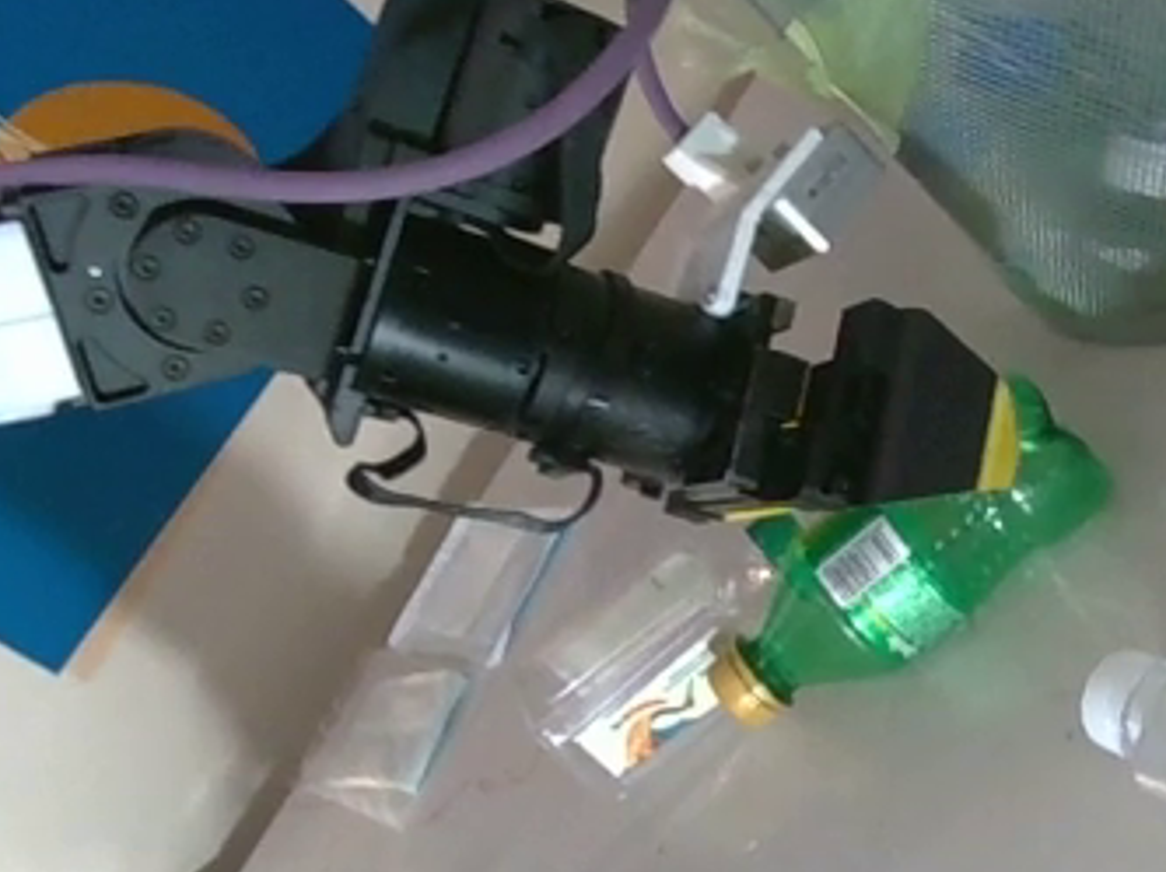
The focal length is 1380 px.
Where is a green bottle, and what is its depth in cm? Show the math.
Location: (880, 583)
Edge pixels: (716, 661), (1083, 449)
Size in the image = √((1083 - 716)² + (661 - 449)²) = 424 px
True size ≈ 15.4 cm
Distance = focal length × true size / size in the image = 1380 × 15.4 / 424 = 50.1 cm
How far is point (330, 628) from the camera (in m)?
0.85
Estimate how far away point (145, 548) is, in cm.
77.4
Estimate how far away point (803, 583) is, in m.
0.49
